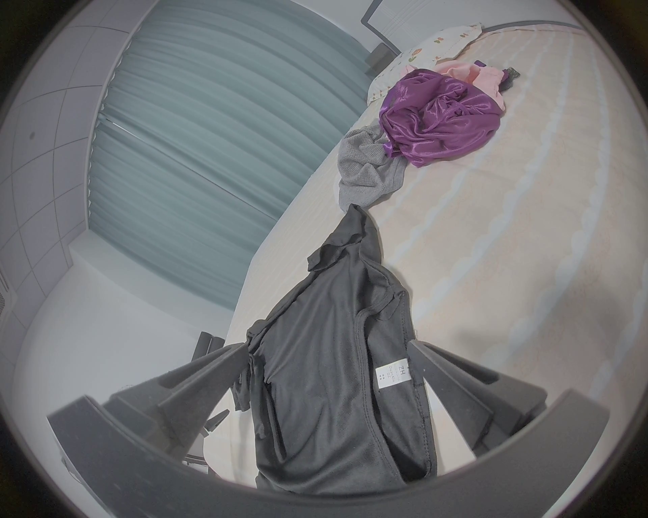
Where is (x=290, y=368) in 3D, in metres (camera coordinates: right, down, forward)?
(-0.055, 0.182, 0.262)

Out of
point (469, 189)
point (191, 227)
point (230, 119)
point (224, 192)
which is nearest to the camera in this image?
point (469, 189)

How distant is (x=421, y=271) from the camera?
0.173m

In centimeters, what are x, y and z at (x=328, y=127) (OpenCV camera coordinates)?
(4.4, -105.8, 120.1)

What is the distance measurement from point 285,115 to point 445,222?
4.913 feet

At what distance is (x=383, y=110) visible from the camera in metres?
0.233

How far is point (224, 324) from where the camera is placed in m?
2.216

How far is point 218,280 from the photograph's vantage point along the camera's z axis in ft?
6.715

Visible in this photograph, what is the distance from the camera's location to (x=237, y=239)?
1730mm

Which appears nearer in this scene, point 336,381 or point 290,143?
point 336,381

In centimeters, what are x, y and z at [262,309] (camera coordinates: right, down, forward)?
(-20.2, 16.6, 54.7)

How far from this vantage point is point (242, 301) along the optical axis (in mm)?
922

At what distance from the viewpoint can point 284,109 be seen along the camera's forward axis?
1080mm

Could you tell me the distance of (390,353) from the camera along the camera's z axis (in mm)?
150

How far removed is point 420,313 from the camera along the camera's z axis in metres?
0.152

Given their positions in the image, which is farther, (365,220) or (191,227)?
(191,227)

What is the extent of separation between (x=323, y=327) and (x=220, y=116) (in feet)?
5.517

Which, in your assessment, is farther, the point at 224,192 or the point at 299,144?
the point at 224,192

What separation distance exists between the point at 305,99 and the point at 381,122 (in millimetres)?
1314

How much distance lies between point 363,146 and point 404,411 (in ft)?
1.260

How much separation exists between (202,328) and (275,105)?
261.2 centimetres

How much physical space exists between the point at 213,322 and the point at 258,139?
230.2 cm

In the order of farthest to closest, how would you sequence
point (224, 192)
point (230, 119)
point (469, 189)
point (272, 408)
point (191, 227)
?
point (191, 227)
point (224, 192)
point (230, 119)
point (272, 408)
point (469, 189)
